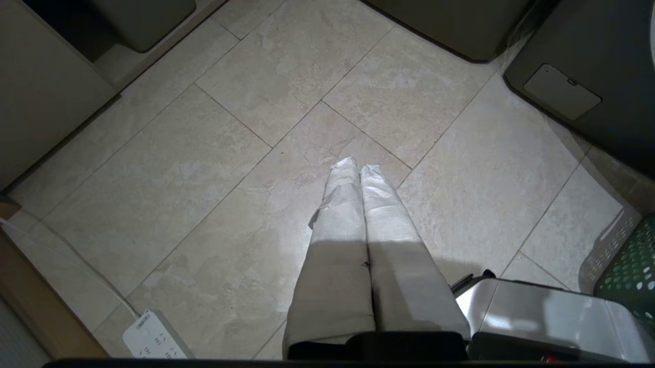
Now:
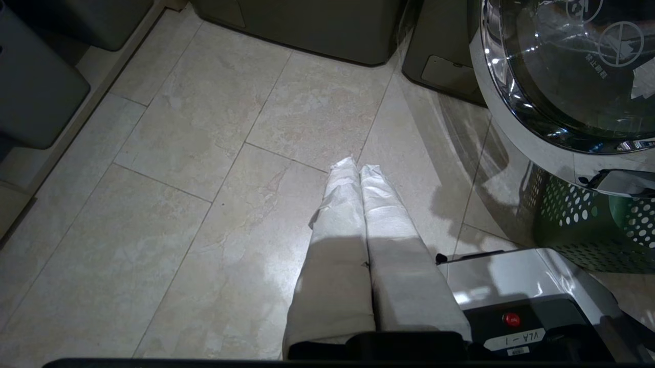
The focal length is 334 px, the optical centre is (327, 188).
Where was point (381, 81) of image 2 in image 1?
[477, 80]
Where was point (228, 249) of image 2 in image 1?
[274, 197]
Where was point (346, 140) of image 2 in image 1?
[422, 129]
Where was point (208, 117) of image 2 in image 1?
[293, 66]
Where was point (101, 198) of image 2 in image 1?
[174, 112]
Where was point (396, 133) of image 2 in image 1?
[477, 137]
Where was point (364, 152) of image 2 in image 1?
[437, 146]
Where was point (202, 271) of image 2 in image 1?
[243, 209]
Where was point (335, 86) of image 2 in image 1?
[428, 71]
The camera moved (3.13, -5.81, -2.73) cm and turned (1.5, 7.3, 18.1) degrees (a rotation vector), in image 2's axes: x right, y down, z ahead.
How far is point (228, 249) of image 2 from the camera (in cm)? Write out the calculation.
Same point in image 1: (274, 197)
Lens distortion: small
Without the rotation = (274, 197) rotated by (-1.5, -7.3, -18.1) degrees = (237, 229)
Parallax in y = 229 - 249 = -20 px
Pixels from centre = 229 - 188 = 41 px
Depth = (focal length * move down - pixels from centre * move ahead) / parallax = (334 * (-5.81) - 41 * (-2.73)) / (-20) = (-1940.54 - (-111.93)) / (-20) = -1828.61 / (-20) = 91.4 cm
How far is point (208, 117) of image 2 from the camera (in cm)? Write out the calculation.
Same point in image 1: (293, 66)
Lens distortion: small
Without the rotation = (293, 66) rotated by (-1.5, -7.3, -18.1) degrees = (214, 96)
Parallax in y = 96 - 117 = -21 px
Pixels from centre = 96 - 188 = -92 px
Depth = (focal length * move down - pixels from centre * move ahead) / parallax = (334 * (-5.81) - (-92) * (-2.73)) / (-21) = (-1940.54 - 251.16) / (-21) = -2191.7 / (-21) = 104.4 cm
